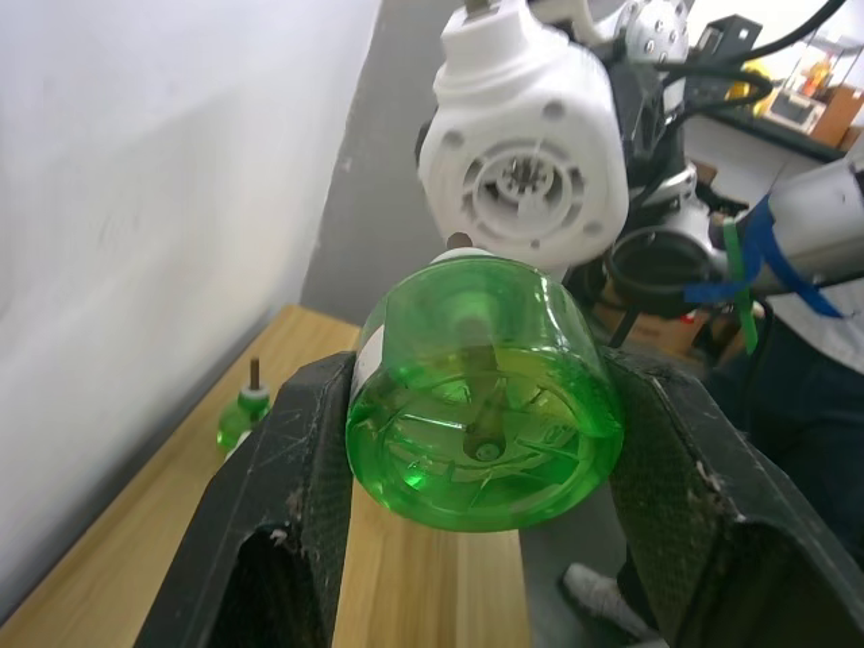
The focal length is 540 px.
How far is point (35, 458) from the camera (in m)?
0.261
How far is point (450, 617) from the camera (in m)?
0.314
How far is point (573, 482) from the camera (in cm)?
8.7
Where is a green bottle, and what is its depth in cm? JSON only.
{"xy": [483, 412], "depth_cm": 8.2}
